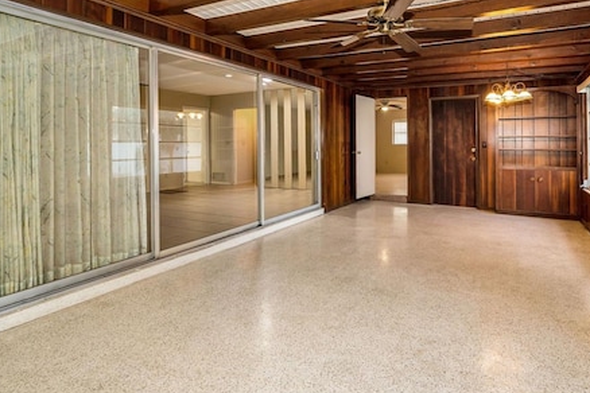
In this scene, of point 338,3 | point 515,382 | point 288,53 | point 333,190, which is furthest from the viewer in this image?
point 333,190

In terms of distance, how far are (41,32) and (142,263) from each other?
85.6 inches

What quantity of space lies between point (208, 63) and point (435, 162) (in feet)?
17.5

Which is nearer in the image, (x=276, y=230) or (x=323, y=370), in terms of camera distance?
(x=323, y=370)

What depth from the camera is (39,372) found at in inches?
92.8

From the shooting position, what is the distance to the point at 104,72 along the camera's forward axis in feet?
11.2

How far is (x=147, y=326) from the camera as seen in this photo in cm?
284

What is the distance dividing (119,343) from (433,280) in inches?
101

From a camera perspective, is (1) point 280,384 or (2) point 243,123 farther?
(2) point 243,123

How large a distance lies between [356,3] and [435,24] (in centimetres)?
79

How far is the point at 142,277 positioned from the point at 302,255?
1684 mm

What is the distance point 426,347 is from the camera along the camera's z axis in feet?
7.66

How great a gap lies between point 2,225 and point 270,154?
383cm

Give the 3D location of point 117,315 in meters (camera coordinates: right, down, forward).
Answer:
(-1.32, 0.89, 3.05)

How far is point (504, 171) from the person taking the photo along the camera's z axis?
21.4ft

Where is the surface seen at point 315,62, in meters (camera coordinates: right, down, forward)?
(0.36, -2.21, 5.92)

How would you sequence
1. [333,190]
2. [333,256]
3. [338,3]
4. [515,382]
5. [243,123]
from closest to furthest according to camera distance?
1. [515,382]
2. [338,3]
3. [333,256]
4. [243,123]
5. [333,190]

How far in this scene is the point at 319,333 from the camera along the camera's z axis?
260 centimetres

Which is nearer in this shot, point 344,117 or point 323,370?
point 323,370

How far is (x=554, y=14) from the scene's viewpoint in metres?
3.49

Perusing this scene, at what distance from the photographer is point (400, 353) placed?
230 cm

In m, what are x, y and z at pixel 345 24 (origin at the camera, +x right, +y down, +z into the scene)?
(0.50, -1.67, 3.45)

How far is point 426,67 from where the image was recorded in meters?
5.67
